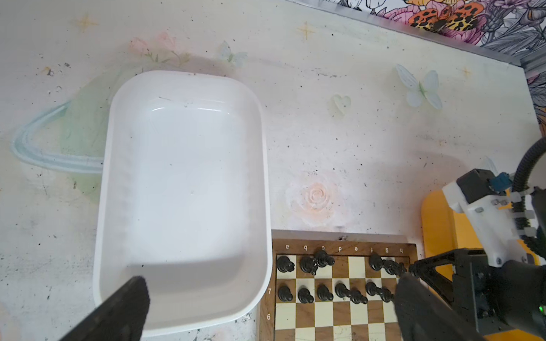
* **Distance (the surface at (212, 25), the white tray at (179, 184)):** 9.3 inches
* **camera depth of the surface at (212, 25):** 14.9 inches
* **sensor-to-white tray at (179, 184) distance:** 12.7 inches
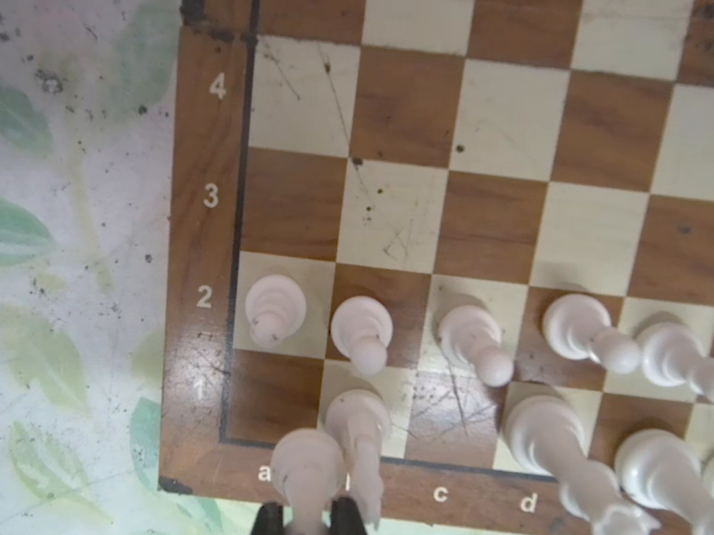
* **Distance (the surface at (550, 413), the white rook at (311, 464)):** 2.6 inches
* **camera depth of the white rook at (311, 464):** 4.2 inches
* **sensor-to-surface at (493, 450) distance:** 5.4 inches
